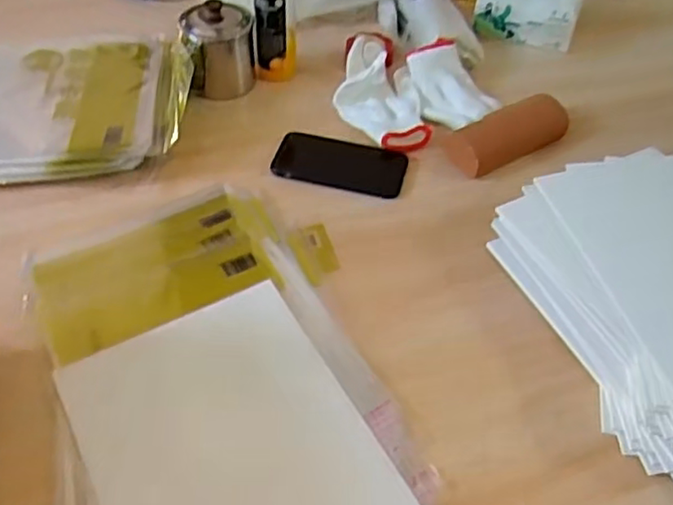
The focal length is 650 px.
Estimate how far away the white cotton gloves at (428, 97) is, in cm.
82.6
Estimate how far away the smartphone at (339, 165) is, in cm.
75.4
